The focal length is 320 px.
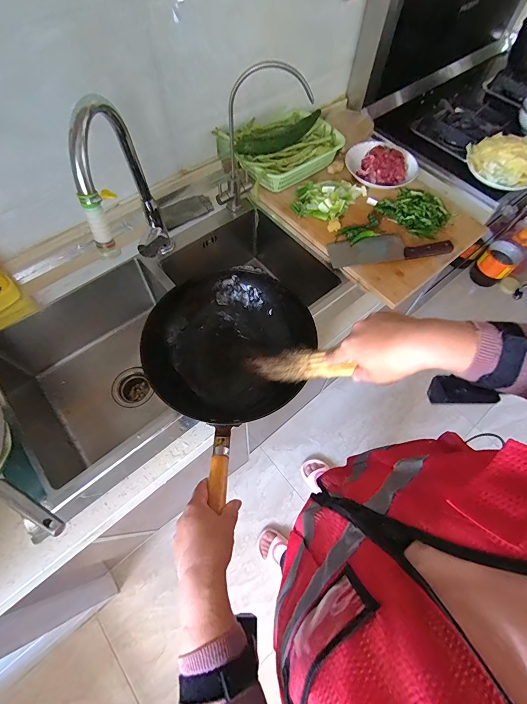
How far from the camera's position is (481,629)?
187 mm

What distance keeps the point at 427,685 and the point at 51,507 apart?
0.584 meters

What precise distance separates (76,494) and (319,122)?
1.059 m

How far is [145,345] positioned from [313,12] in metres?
0.935

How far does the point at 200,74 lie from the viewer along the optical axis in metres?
0.708

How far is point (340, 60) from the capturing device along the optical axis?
92.8 centimetres

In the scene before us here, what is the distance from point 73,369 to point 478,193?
119.0 cm

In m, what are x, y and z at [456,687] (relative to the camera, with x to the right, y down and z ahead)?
(0.102, 0.178, 0.172)

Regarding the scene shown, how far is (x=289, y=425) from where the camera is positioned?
53.82 inches

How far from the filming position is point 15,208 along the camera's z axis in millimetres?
667

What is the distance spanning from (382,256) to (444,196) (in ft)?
1.050

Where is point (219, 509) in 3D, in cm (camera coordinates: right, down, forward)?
(-6.1, 21.5, 44.4)

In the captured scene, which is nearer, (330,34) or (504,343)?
(504,343)

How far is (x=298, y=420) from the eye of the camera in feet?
4.492

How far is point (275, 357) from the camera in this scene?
0.582 metres

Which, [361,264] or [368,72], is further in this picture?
[368,72]

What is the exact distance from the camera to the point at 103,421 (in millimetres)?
836

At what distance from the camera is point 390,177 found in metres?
0.869

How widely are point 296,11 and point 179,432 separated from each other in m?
1.035

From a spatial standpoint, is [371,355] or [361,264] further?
[361,264]

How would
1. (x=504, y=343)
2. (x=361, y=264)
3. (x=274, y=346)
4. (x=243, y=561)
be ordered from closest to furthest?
(x=504, y=343) → (x=274, y=346) → (x=361, y=264) → (x=243, y=561)

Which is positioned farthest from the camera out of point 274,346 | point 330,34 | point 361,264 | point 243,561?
point 243,561

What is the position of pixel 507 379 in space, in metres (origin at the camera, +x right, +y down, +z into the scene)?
(0.239, 0.026, 0.317)
